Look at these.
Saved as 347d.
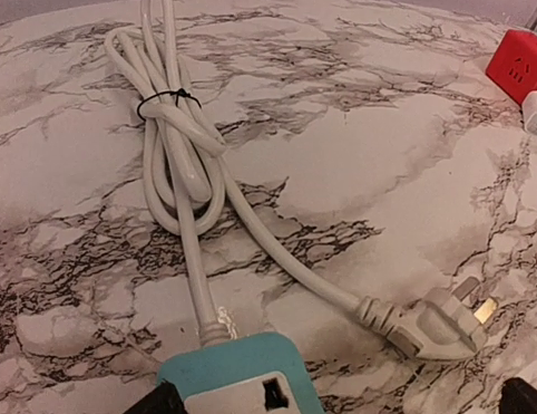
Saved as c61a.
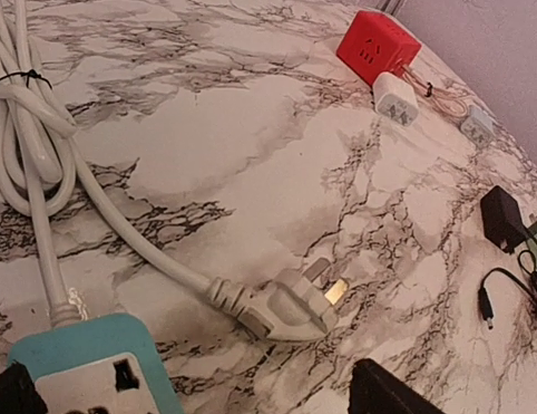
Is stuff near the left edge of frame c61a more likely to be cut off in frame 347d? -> No
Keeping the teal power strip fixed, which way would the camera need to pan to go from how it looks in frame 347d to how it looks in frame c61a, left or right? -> Right
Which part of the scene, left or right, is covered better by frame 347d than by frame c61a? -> Left
